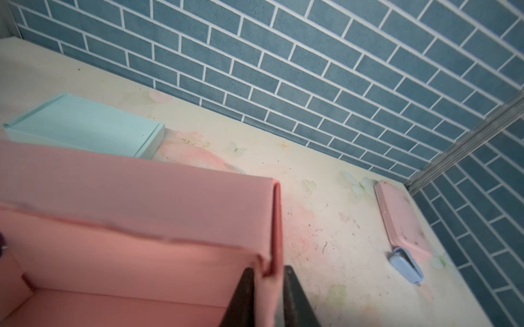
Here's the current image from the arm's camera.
Which way is the teal box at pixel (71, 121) from the fingertips, left or right, and how far? A rough figure will do.
288 millimetres to the left

Camera-to-teal box range? A rough figure will do.
276 millimetres

For the hand to aim right at the teal box, up or down according to its camera?
up

